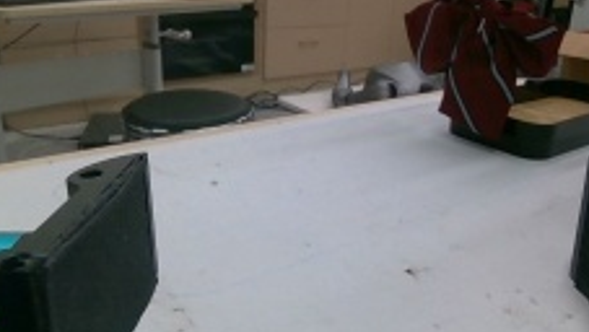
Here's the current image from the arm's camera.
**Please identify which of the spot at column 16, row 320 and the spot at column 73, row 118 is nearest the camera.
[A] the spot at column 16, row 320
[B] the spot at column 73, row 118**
A

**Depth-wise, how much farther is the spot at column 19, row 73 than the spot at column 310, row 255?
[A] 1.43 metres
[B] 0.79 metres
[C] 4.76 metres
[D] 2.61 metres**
A

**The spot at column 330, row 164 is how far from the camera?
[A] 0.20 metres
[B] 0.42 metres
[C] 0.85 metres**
B

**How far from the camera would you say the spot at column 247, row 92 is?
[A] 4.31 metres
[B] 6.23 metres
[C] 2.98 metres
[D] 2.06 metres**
C

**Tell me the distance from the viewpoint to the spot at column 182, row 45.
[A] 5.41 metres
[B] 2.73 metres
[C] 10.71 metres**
B

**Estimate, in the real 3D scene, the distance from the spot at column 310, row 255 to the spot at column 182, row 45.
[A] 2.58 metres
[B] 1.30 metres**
A

